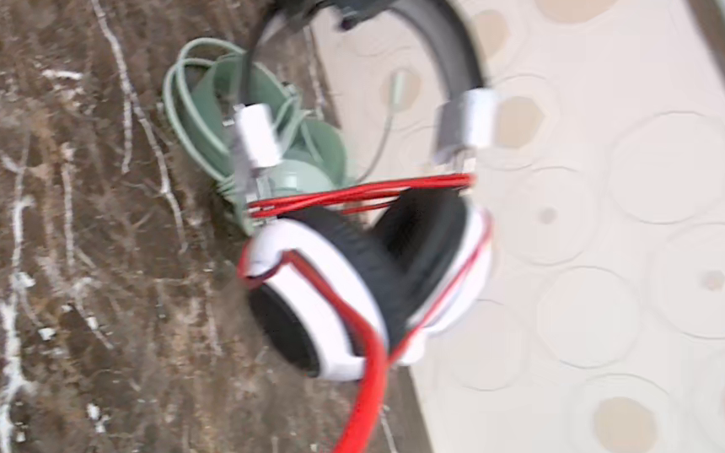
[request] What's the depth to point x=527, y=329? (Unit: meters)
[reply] about 0.73 m
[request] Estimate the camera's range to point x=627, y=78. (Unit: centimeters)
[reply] about 71 cm
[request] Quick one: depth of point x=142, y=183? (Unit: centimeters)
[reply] about 49 cm
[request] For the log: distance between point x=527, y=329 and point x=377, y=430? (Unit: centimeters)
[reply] about 21 cm
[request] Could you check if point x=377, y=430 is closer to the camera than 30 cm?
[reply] no
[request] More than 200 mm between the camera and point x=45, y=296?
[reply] yes
